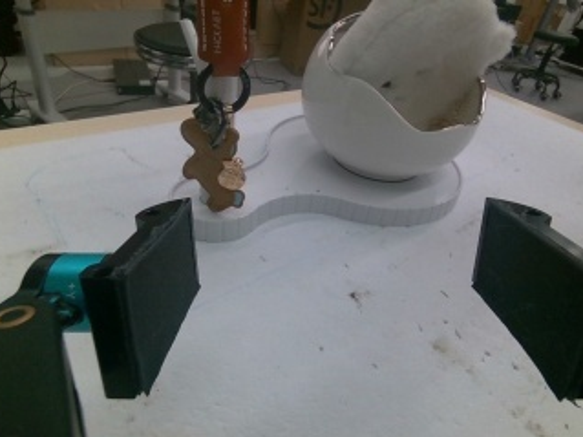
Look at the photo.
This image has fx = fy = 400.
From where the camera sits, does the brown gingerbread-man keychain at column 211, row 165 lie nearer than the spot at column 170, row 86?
Yes
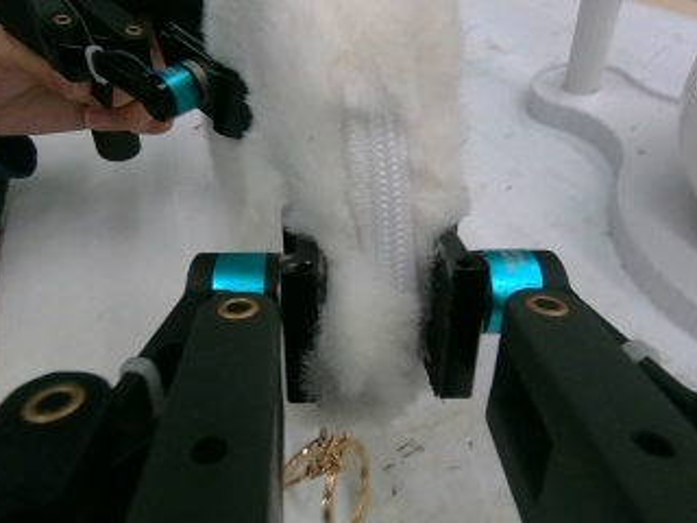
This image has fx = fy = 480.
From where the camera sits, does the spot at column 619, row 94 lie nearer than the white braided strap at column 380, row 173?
No
